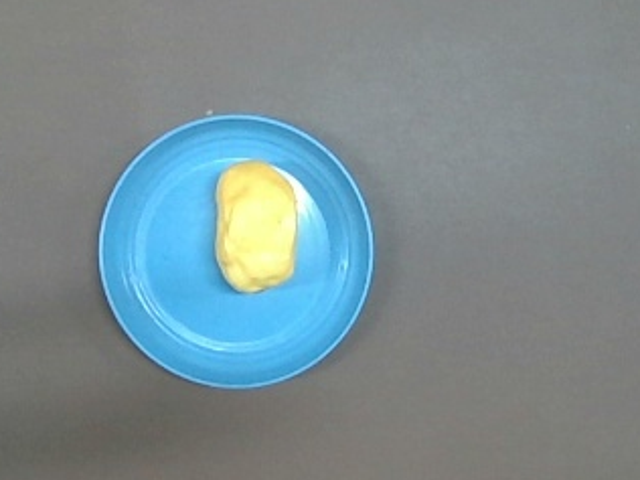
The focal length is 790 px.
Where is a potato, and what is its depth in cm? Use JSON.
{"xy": [254, 225], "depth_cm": 54.3}
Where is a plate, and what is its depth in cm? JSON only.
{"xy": [152, 290], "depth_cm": 57.8}
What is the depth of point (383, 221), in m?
0.586
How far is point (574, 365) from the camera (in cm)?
60.0
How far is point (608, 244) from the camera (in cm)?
59.1
